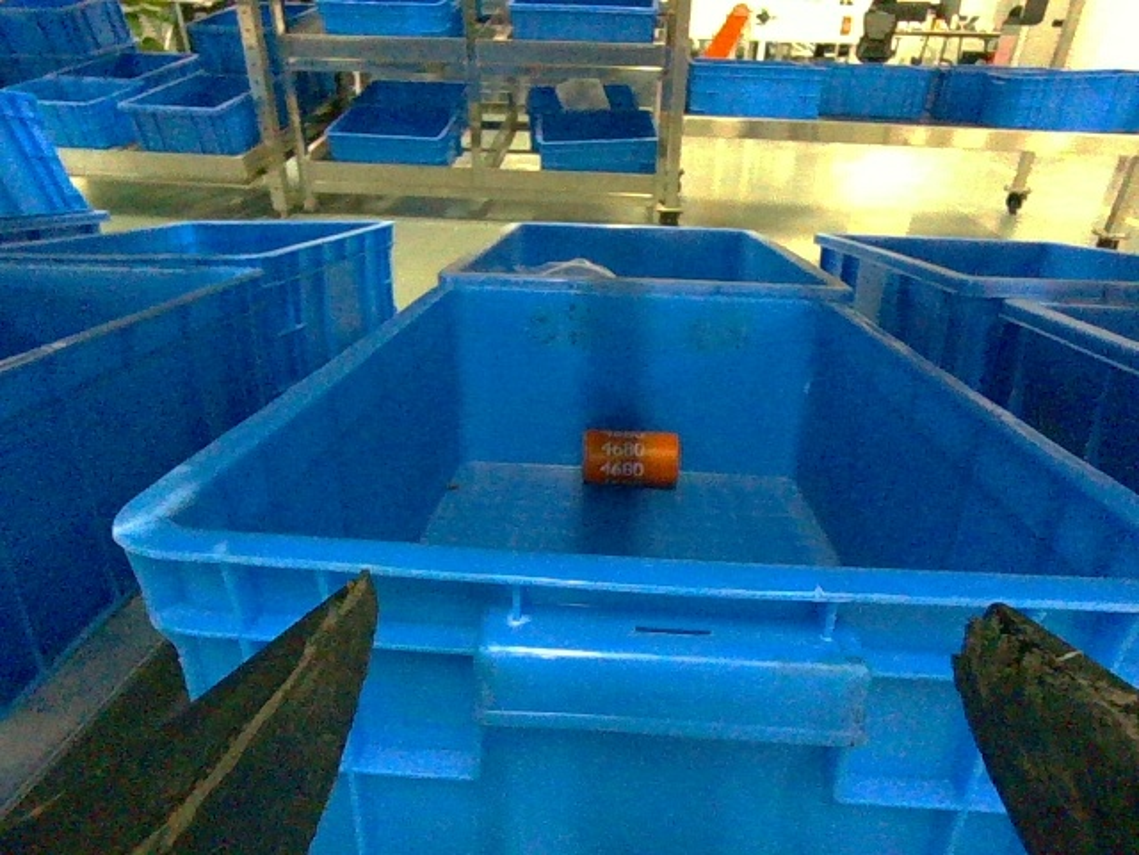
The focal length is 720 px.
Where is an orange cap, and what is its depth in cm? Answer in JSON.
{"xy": [634, 458], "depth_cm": 57.2}
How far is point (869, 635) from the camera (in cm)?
19.0
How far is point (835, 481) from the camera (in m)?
0.51
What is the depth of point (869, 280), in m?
0.83
